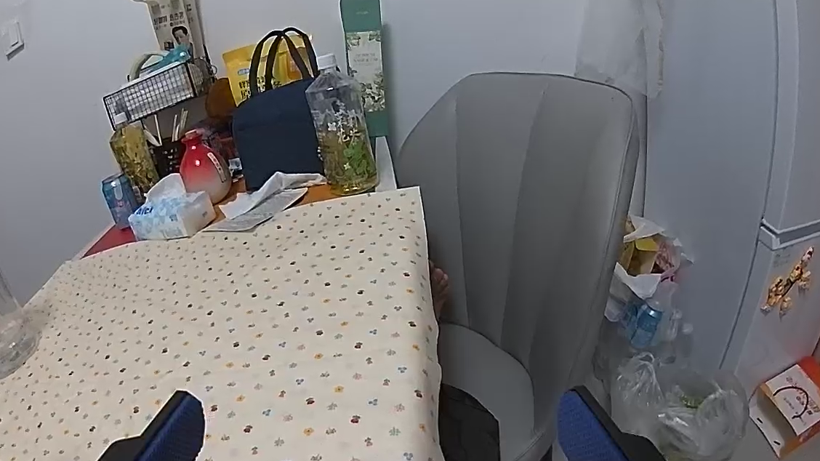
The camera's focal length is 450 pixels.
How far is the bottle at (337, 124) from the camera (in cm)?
72.0
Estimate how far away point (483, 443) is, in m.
0.54
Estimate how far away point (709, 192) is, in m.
0.83
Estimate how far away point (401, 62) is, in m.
1.02
